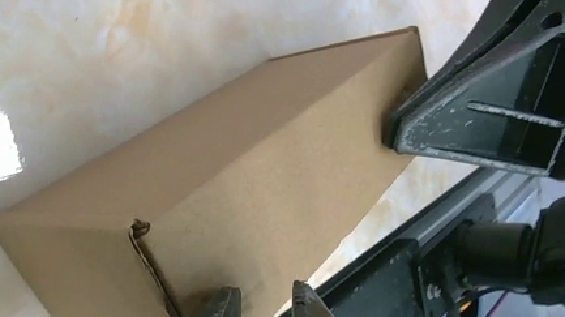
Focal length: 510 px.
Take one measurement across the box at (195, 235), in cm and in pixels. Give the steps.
Physical span: about 14.9 cm
Opposite edges: (53, 316), (380, 131)
Span in pixels = sqrt((380 - 53)^2 + (316 - 131)^2) = 376 px
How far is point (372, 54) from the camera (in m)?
0.22
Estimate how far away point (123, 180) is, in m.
0.17
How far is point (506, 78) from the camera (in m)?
0.21
